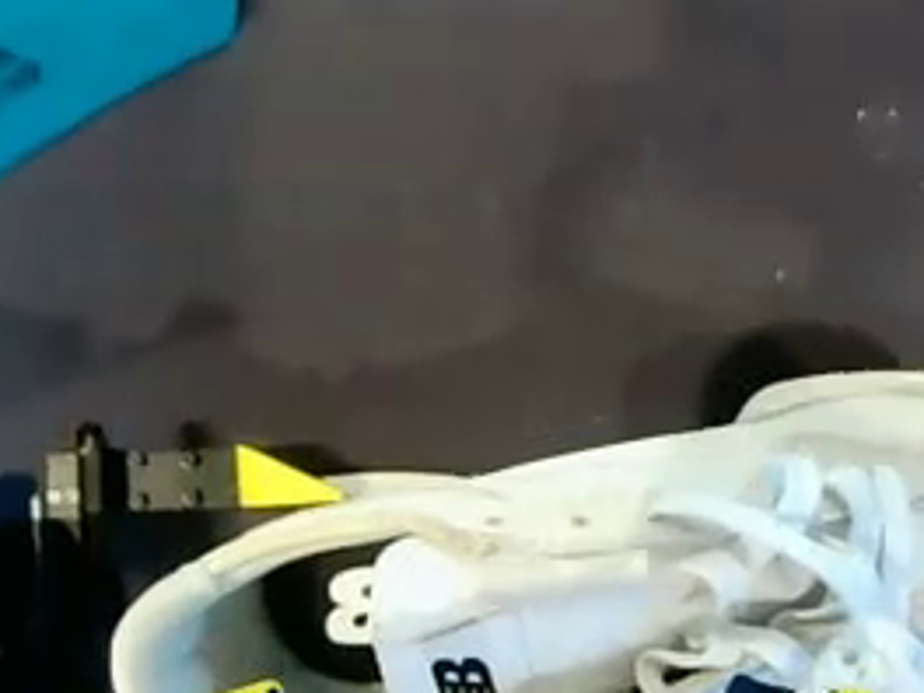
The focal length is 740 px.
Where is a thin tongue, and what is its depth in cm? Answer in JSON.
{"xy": [495, 645], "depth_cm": 14.8}
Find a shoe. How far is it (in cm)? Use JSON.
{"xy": [883, 533], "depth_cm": 15.9}
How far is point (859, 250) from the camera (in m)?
0.232
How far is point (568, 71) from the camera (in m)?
0.253
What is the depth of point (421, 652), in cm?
14.6
